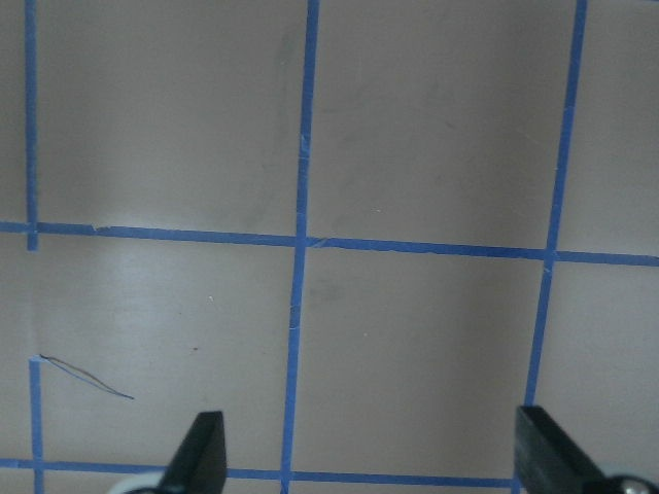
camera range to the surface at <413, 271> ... 0.454 metres
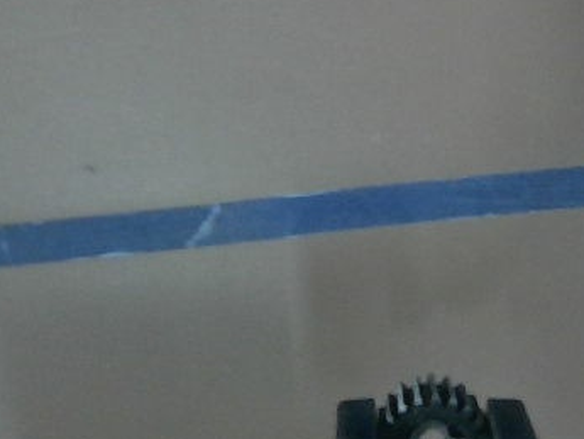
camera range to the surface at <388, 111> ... 0.184 metres
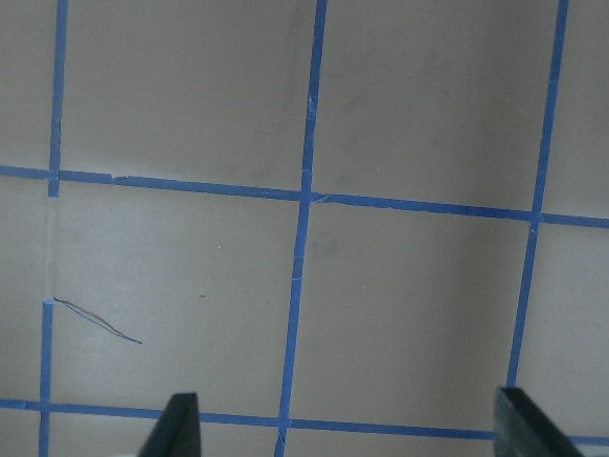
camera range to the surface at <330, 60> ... 0.471 metres
